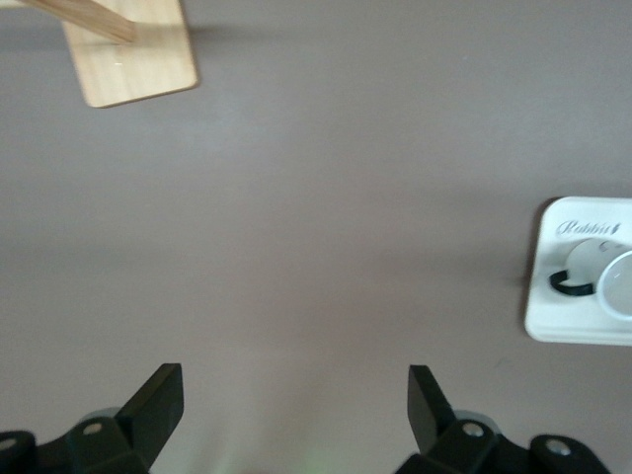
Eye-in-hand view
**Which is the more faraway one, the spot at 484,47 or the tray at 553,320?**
tray at 553,320

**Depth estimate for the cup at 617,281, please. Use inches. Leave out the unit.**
20.9

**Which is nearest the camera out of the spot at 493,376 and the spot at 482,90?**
spot at 482,90

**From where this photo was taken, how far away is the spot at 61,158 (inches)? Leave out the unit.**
22.0

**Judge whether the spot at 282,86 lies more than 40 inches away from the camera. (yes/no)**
no

